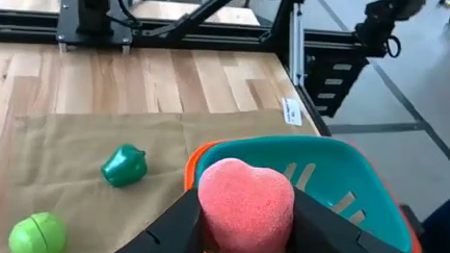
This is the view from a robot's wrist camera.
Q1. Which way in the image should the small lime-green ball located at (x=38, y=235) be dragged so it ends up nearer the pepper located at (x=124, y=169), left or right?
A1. Right

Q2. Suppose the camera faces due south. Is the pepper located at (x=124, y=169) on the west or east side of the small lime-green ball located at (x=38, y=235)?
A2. West

